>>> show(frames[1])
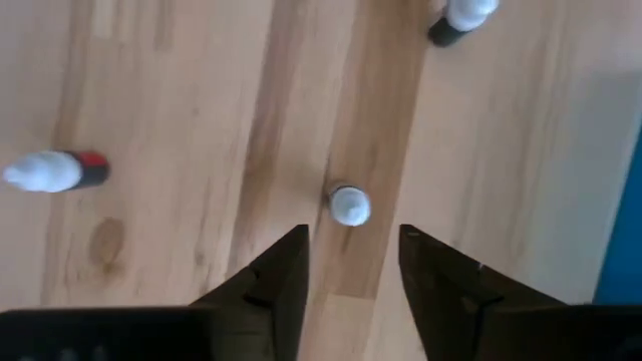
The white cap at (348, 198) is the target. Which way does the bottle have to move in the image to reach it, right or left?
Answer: right
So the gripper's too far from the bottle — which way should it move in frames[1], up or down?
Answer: up
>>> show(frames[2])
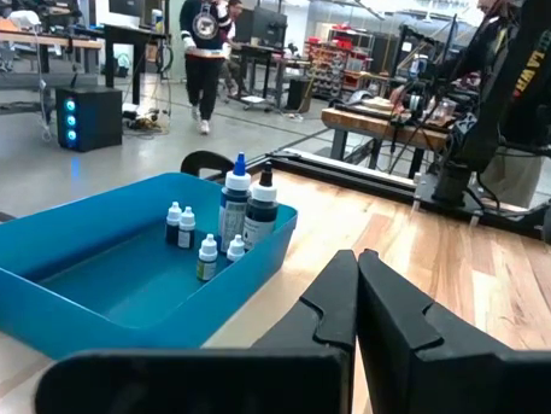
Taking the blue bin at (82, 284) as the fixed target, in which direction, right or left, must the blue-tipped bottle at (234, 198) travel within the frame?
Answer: left
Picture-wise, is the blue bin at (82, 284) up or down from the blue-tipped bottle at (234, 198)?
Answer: down
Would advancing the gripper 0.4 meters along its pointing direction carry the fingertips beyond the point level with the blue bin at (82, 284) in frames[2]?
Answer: yes
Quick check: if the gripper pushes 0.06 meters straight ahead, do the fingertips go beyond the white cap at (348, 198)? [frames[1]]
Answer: yes
